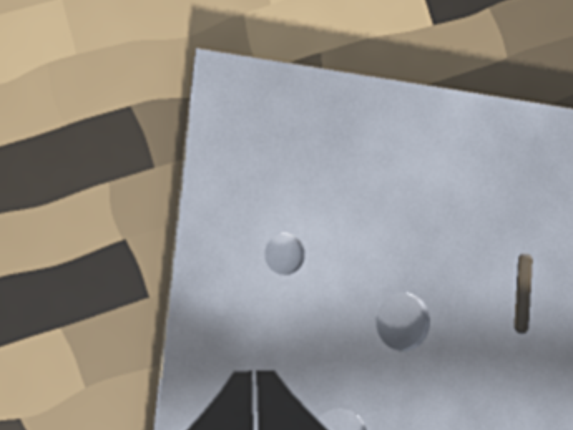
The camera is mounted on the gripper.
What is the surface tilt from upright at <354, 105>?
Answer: 90°
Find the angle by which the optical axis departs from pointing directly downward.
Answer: 15°
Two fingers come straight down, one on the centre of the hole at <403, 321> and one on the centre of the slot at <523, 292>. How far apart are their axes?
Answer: 2.0 inches
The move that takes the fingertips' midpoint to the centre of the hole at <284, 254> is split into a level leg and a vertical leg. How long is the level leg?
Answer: 1.5 inches
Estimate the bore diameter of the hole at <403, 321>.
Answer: 0.8 inches
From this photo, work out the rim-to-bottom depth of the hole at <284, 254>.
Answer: 0.2 inches
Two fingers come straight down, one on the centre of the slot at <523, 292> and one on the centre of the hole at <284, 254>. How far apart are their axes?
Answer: 3.7 inches
